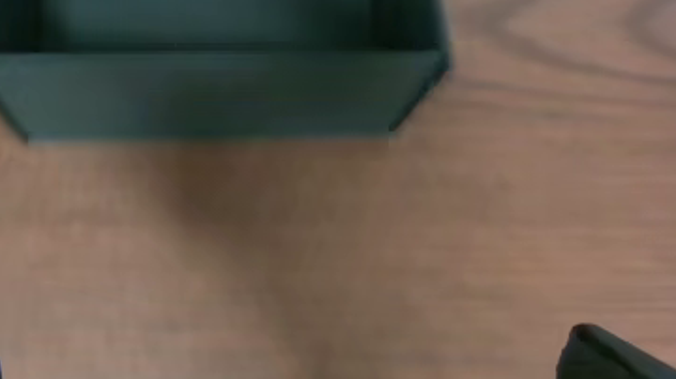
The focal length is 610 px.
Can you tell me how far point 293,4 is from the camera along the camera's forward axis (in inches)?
12.54

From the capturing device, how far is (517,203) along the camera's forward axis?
0.317m

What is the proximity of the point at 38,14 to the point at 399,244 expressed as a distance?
0.684 feet

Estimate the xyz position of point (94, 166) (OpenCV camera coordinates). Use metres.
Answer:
(-0.114, -0.011, 0.275)

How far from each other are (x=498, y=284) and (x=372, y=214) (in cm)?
6.8

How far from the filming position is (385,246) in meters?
0.297

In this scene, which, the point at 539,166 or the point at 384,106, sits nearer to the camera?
the point at 384,106

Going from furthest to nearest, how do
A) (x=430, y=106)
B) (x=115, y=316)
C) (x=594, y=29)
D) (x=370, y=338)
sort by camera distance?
1. (x=594, y=29)
2. (x=430, y=106)
3. (x=370, y=338)
4. (x=115, y=316)

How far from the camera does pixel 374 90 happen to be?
26.0 centimetres

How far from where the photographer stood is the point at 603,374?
0.089m

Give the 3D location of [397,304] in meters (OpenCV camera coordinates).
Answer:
(0.026, 0.053, 0.291)

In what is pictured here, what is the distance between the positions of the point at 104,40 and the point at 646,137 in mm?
290

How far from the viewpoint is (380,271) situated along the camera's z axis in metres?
0.293

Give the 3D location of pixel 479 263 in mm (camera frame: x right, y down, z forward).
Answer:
(67, 35, 305)

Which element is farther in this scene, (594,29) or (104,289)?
(594,29)

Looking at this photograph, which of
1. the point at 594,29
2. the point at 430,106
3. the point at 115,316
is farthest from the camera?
the point at 594,29

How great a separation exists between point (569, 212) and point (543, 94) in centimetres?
6.5

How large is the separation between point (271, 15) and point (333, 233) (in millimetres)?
119

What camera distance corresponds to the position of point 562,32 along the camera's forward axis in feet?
1.150

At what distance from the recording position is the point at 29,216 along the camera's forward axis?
26.3 cm

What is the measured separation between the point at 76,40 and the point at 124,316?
0.137m

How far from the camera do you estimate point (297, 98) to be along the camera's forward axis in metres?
0.259

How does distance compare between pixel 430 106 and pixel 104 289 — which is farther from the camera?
pixel 430 106
